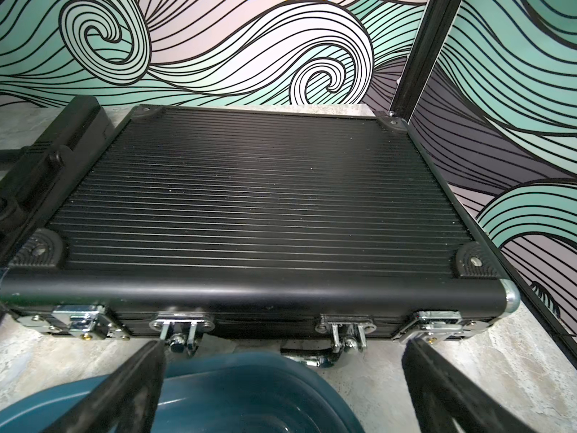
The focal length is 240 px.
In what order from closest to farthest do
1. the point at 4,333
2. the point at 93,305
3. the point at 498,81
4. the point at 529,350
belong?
the point at 93,305 < the point at 4,333 < the point at 529,350 < the point at 498,81

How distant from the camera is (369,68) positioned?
1.329ft

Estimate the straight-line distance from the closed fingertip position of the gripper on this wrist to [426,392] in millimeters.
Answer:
52

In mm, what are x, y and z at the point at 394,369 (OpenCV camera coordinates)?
(71, 97, 169)

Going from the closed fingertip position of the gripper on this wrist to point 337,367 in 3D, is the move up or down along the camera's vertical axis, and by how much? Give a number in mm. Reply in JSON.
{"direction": "down", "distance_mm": 45}

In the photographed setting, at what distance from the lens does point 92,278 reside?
127mm

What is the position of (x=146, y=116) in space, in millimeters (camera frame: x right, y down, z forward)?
(-141, -92, 234)

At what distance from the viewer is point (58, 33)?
12.59 inches

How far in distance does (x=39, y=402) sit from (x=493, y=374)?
255 mm

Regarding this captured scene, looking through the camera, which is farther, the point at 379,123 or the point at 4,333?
the point at 379,123

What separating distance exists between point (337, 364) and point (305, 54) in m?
0.392

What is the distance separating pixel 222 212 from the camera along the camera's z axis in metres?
0.166

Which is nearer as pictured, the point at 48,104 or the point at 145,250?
the point at 145,250

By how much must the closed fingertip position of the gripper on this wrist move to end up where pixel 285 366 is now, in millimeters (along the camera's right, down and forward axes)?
(1, 13, 14)

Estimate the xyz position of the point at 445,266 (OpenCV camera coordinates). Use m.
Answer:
(0.097, 0.029, 0.155)

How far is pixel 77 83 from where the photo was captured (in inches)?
14.19

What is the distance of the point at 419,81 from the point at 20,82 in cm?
62.0

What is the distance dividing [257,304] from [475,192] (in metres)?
0.337

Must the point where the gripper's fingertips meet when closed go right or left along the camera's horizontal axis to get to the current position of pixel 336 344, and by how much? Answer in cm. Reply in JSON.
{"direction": "right", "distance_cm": 3.1}

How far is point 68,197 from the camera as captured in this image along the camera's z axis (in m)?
0.160

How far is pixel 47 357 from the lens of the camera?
0.507 ft

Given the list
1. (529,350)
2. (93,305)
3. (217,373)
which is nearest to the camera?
(217,373)

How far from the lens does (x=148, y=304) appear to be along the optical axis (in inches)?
5.15

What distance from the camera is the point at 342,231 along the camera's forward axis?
165 millimetres

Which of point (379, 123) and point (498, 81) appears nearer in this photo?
point (379, 123)

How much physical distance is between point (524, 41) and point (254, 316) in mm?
380

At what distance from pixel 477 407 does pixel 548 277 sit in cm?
29.4
